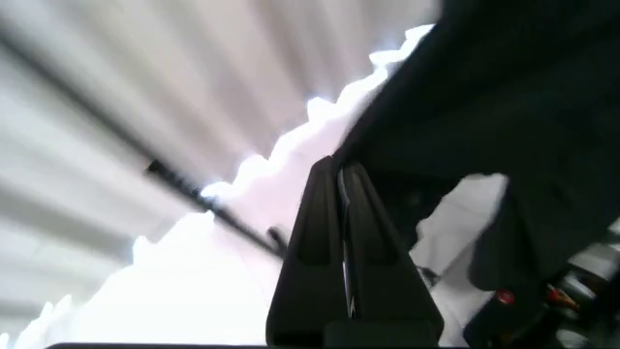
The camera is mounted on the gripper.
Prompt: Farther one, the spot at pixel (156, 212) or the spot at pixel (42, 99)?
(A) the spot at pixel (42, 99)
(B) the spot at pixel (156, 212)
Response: (B)

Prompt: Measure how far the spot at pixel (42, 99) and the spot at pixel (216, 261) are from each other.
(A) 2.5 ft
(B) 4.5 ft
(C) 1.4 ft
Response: (A)

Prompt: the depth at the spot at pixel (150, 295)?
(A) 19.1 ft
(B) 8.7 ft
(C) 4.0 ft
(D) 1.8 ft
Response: (C)

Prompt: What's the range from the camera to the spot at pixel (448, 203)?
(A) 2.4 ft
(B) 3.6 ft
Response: (B)

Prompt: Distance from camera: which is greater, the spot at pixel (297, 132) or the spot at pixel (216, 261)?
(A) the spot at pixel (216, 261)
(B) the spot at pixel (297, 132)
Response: (B)

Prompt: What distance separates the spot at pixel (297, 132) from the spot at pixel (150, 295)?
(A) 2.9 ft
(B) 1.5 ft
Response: (A)

